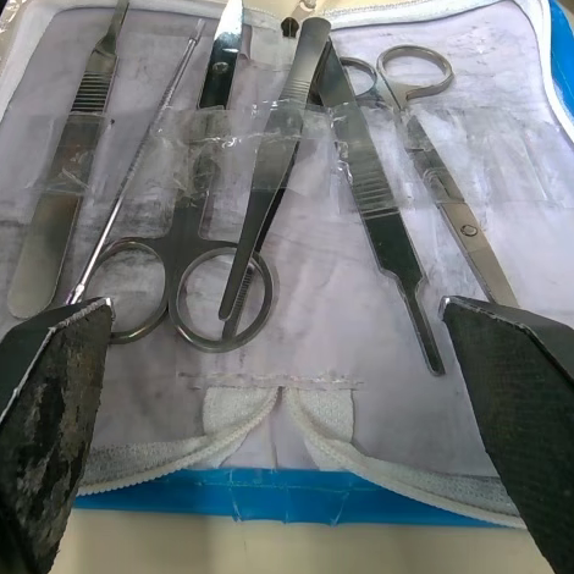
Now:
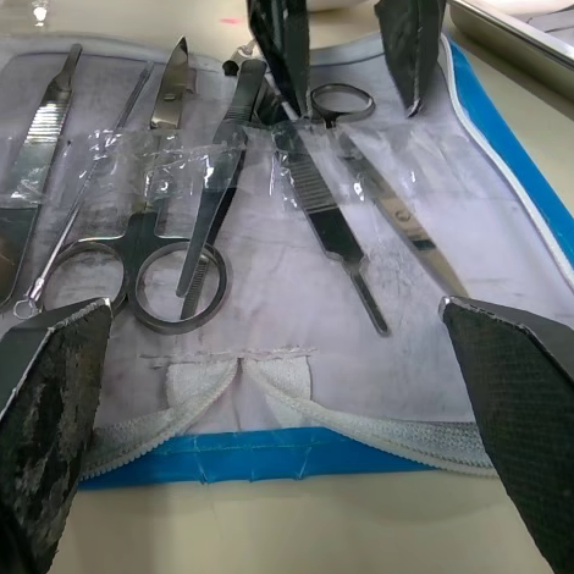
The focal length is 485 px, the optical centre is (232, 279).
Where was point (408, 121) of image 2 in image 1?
[489, 101]
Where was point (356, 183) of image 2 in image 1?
[421, 183]
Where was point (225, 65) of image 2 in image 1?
[284, 23]
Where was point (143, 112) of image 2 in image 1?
[192, 85]
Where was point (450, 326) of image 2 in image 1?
on the gripper
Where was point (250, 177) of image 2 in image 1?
[307, 171]
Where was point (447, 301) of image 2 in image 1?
on the gripper
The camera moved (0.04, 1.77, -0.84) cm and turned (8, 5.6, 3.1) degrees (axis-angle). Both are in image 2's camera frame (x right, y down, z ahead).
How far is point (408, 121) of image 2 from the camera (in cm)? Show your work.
In image 1: (489, 101)
Lens distortion: small
With the camera's turn undone = (489, 101) rotated by (-8, -5.6, -3.1) degrees = (415, 169)
Shift in y = 169 - 121 = 48 px
Pixels from centre = 169 - 279 = -110 px
Depth = (focal length · move down - pixels from centre · move ahead) / shift = (485 · 1.77 - (-110) · (-0.84)) / 48 = (858.45 - 92.4) / 48 = 766.05 / 48 = 16.0 cm
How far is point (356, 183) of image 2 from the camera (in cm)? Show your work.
In image 1: (421, 183)
Lens distortion: small
With the camera's turn undone = (421, 183) rotated by (-8, -5.6, -3.1) degrees = (362, 246)
Shift in y = 246 - 183 = 63 px
Pixels from centre = 246 - 279 = -33 px
Depth = (focal length · move down - pixels from centre · move ahead) / shift = (485 · 1.77 - (-33) · (-0.84)) / 63 = (858.45 - 27.72) / 63 = 830.73 / 63 = 13.2 cm
